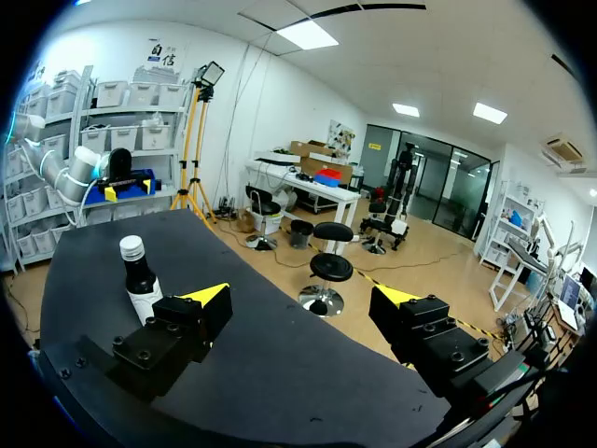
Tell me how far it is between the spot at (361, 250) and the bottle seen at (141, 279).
7.7 ft
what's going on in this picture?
a gripper with two black and yellow fingers is over a dark table in a bright workshop or lab, with stools, shelves of bins and a robot arm around the room.
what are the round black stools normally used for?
sitting on
